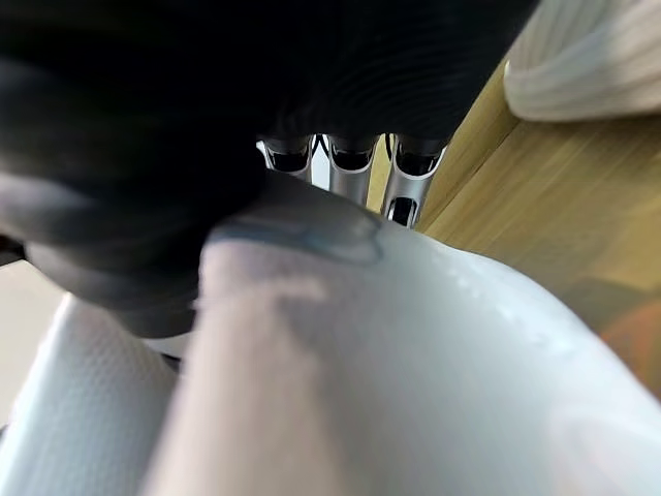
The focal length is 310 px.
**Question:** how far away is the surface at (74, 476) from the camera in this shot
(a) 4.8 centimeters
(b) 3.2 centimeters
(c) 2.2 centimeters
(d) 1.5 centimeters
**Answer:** a

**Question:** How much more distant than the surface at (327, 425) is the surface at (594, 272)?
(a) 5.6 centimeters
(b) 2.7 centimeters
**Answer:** a

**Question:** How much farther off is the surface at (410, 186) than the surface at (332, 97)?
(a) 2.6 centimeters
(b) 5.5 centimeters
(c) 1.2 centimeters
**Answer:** b

